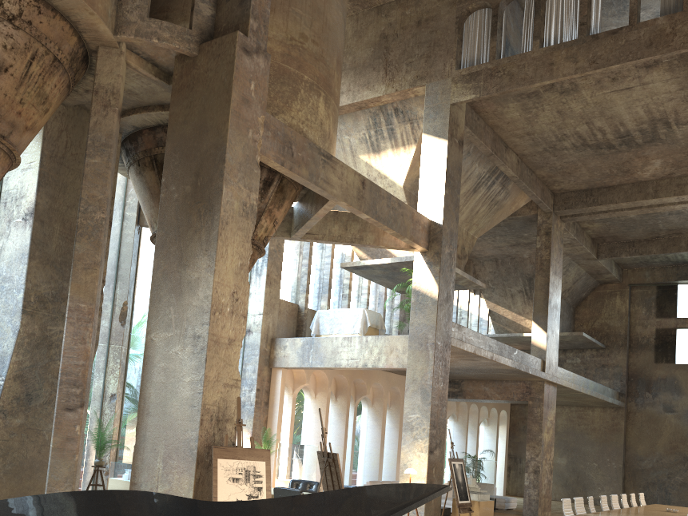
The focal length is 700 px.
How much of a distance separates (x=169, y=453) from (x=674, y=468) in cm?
2369

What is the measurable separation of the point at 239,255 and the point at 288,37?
452cm

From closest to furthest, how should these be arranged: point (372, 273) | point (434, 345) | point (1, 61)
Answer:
point (1, 61)
point (434, 345)
point (372, 273)

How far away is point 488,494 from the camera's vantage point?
4357 centimetres

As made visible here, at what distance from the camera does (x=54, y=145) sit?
34.8 ft

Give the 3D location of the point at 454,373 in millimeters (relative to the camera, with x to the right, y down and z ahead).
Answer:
(3126, 3254, 19741)

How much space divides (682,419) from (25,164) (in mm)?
24507

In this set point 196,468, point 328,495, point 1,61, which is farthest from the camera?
point 1,61

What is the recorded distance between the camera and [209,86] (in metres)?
8.95

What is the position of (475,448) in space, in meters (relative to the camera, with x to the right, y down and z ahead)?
(4.94, 7.07, 25.64)

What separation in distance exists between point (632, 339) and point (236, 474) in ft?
79.0

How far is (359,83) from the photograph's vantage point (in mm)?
16782

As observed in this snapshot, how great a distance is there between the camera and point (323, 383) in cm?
1820

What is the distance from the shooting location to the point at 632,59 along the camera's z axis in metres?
13.3

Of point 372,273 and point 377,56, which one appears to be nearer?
point 377,56

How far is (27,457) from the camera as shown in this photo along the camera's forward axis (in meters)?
9.91

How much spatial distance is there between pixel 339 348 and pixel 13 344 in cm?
756

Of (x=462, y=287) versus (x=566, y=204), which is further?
(x=566, y=204)

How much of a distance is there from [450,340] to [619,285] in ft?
54.1

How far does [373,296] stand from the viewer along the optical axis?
209 ft

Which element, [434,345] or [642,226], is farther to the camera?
[642,226]

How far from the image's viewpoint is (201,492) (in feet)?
24.9

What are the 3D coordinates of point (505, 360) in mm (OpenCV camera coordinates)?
(3928, 2491, 17049)
